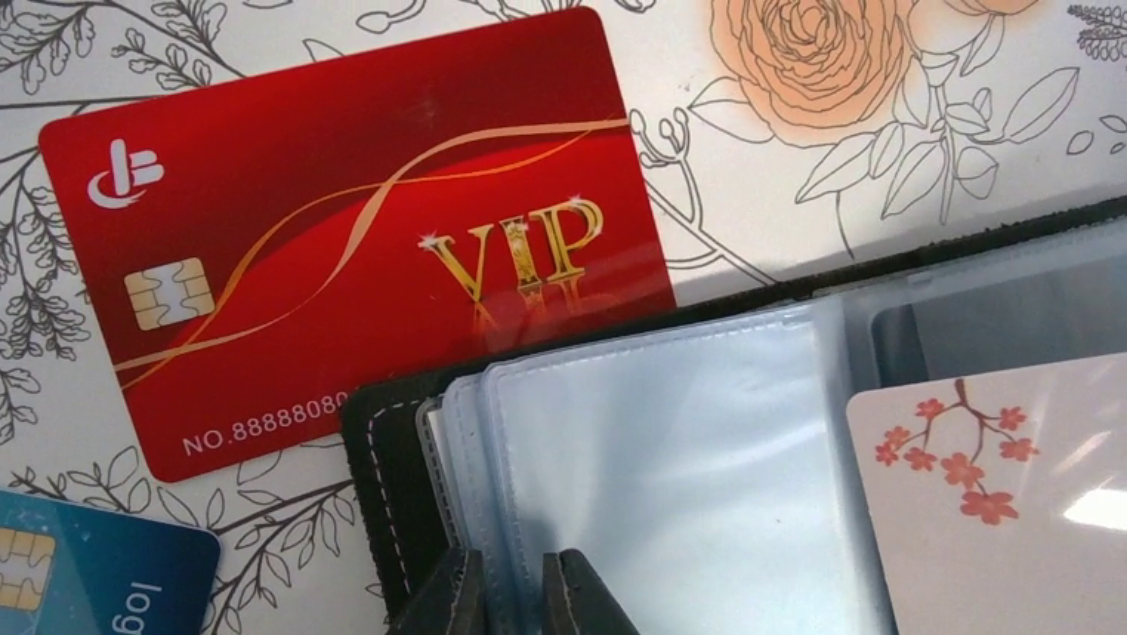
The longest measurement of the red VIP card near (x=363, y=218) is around 3 inches.
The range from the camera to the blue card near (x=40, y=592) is 4 inches.
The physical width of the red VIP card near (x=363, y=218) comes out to 2 inches.
